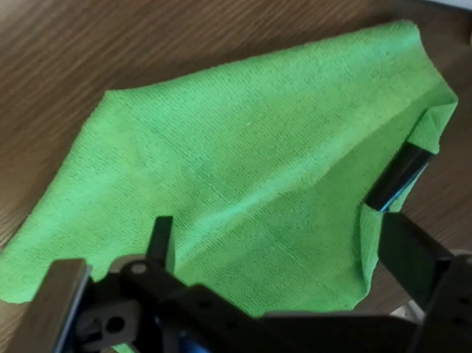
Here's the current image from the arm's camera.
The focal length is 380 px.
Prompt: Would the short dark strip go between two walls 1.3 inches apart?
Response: Yes

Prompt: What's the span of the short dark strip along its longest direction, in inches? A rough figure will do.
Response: 2

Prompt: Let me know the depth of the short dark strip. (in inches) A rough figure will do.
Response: 10

